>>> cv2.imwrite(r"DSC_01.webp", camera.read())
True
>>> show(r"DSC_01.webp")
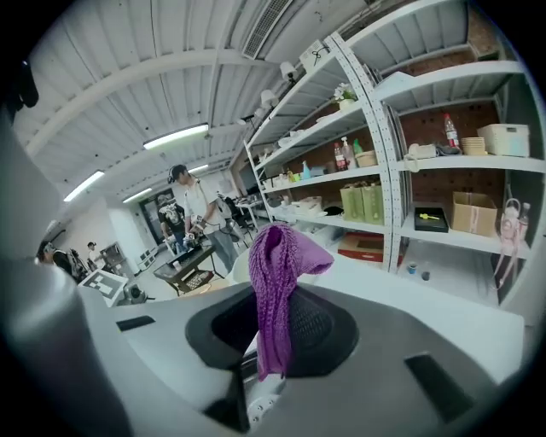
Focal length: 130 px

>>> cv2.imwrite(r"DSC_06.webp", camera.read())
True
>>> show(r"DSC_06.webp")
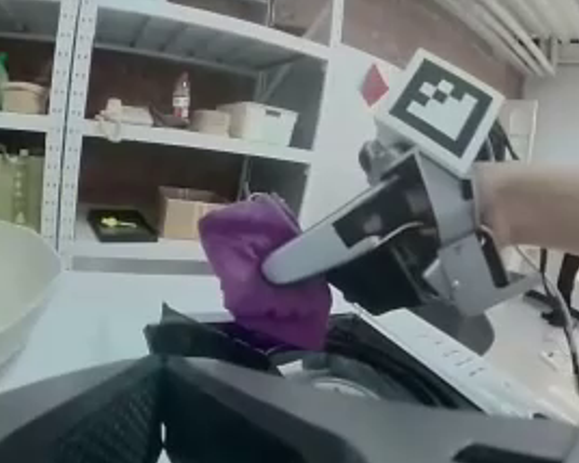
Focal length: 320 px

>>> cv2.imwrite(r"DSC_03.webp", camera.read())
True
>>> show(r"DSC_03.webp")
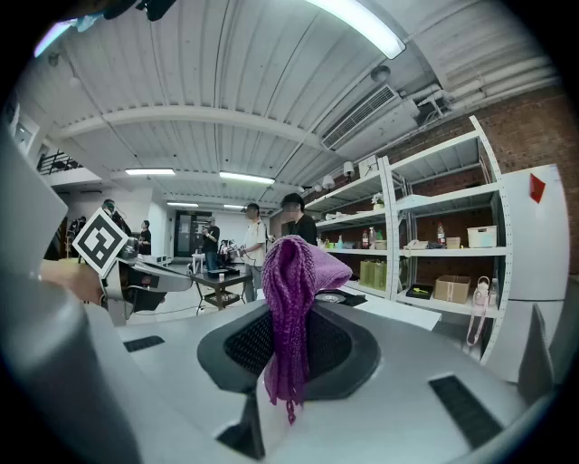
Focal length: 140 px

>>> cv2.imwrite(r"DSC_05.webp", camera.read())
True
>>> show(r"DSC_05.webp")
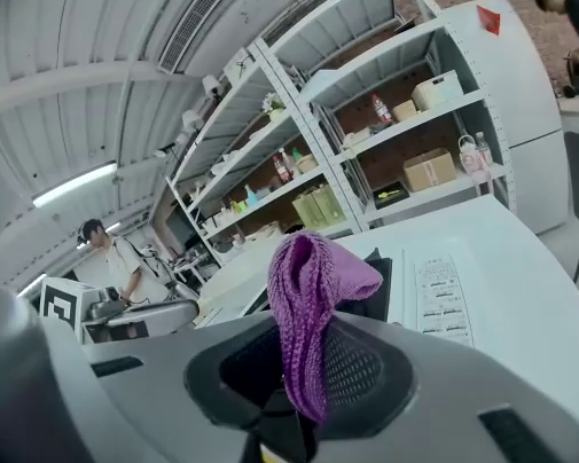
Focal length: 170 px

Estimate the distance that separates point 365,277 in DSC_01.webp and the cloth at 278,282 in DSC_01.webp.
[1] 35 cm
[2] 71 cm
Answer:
[1]
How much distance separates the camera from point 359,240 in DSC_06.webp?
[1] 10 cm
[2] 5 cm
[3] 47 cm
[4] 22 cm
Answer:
[4]
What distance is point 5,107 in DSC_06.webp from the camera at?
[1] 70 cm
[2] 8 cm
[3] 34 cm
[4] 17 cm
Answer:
[1]
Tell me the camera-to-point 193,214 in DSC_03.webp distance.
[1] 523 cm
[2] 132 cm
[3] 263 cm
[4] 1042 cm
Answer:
[1]
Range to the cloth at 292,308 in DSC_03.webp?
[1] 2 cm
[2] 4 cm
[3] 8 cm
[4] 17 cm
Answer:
[3]
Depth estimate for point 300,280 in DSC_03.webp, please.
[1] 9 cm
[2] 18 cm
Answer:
[1]
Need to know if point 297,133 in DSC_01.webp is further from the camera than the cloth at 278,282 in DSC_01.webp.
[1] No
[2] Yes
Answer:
[2]
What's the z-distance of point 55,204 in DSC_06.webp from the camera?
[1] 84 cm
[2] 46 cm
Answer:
[1]
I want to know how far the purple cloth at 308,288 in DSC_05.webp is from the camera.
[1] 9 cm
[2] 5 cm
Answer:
[1]
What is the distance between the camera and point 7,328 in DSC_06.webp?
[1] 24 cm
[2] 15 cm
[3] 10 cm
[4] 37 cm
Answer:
[2]
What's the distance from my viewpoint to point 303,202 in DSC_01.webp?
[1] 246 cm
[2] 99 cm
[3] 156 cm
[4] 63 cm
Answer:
[3]
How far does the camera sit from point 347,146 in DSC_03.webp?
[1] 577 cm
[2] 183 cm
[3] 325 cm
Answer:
[2]
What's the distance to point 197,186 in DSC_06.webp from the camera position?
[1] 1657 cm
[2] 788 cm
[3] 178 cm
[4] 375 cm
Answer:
[3]
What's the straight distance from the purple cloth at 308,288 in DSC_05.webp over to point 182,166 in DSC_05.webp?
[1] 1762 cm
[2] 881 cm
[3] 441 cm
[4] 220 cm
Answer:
[4]
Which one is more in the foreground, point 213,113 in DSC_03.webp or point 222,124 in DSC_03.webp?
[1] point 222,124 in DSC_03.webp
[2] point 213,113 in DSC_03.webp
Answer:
[2]
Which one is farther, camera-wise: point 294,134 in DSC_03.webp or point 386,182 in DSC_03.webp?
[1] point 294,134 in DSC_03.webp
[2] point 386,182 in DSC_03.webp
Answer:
[1]
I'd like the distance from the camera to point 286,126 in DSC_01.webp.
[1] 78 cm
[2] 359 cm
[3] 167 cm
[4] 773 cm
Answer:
[3]
